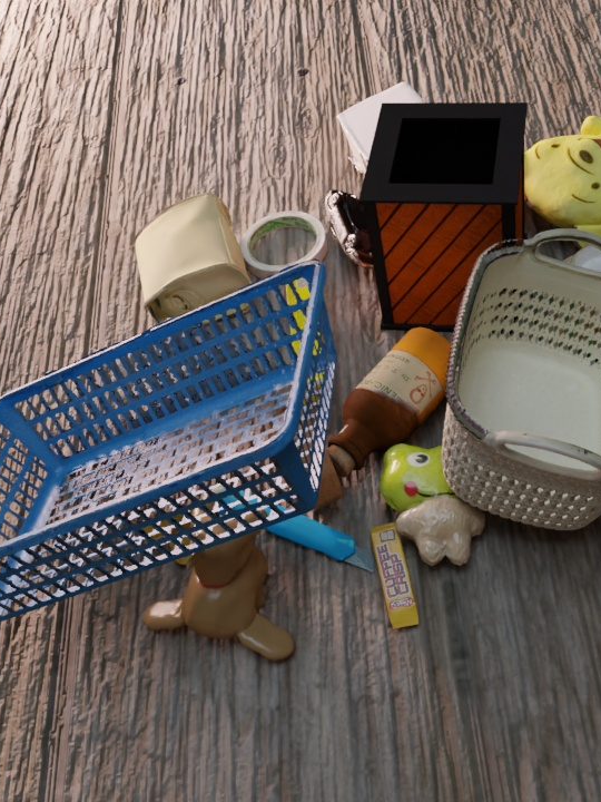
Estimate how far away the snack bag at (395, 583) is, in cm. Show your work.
Endpoints: (383, 524), (405, 628)
True size ≈ 9.0 cm
Apparent size = √((405 − 383)² + (628 − 524)²) = 106 px
Focal length ≈ 1020 px
Distance from the camera = focal length × true size / apparent size = 1020 × 9.0 / 106 = 86.6 cm
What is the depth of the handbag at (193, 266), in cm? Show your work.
Endpoints: (138, 275), (237, 240)
True size ≈ 11.1 cm
Apparent size = √((237 − 138)² + (275 − 240)²) = 105 px
Distance from the camera = focal length × true size / apparent size = 1020 × 11.1 / 105 = 107.8 cm
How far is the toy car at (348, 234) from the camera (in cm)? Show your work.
Endpoints: (342, 191), (357, 265)
True size ≈ 8.1 cm
Apparent size = √((357 − 342)² + (265 − 191)²) = 76 px
Distance from the camera = focal length × true size / apparent size = 1020 × 8.1 / 76 = 108.7 cm
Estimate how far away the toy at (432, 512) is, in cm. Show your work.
Endpoints: (391, 447), (467, 563)
True size ≈ 11.9 cm
Apparent size = √((467 − 391)² + (563 − 447)²) = 139 px
Distance from the camera = focal length × true size / apparent size = 1020 × 11.9 / 139 = 87.3 cm
